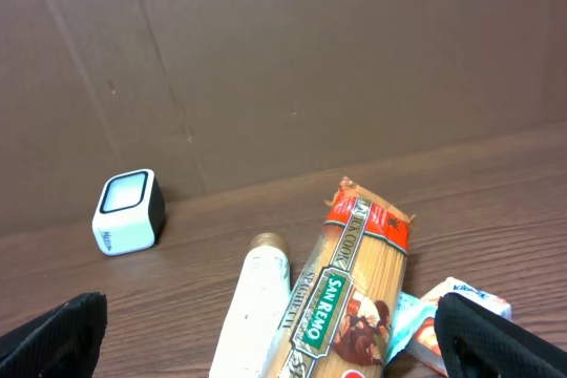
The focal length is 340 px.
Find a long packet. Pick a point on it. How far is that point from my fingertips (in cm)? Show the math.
Where the fingertips would meet: at (267, 312), depth: about 9.5 cm
Long packet: at (332, 335), depth: about 23.2 cm
Ahead = object depth - fingertip depth = 23.2 - 9.5 = 13.7 cm
Right of the fingertips: about 4.4 cm
Down from the fingertips: about 6.6 cm
Straight-line distance = sqrt(ahead^2 + right^2 + down^2) = sqrt(13.7^2 + 4.4^2 + 6.6^2) = 15.8 cm
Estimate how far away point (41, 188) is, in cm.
67.2
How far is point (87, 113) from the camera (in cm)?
60.3
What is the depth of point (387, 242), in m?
0.308
